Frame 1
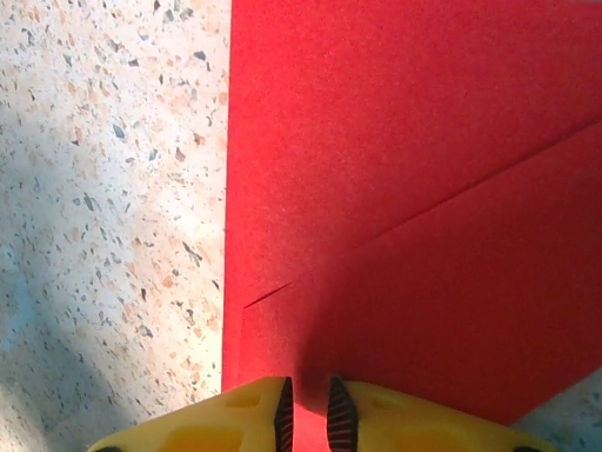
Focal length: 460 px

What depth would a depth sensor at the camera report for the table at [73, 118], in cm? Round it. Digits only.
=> 12
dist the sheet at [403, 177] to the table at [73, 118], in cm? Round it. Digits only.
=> 9
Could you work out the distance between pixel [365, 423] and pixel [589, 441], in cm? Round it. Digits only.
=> 3
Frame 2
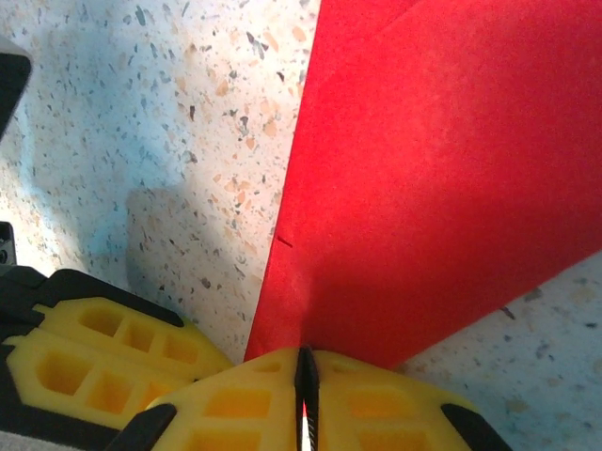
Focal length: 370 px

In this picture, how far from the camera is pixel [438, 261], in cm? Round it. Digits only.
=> 7
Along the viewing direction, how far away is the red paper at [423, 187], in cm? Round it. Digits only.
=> 6
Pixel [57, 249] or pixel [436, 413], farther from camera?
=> pixel [57, 249]
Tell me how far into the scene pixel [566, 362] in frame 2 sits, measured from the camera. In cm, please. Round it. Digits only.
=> 6
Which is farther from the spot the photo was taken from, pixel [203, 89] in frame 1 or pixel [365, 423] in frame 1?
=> pixel [203, 89] in frame 1
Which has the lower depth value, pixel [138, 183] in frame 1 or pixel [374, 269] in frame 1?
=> pixel [374, 269] in frame 1
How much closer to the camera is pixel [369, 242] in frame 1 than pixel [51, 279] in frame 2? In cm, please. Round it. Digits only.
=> 3
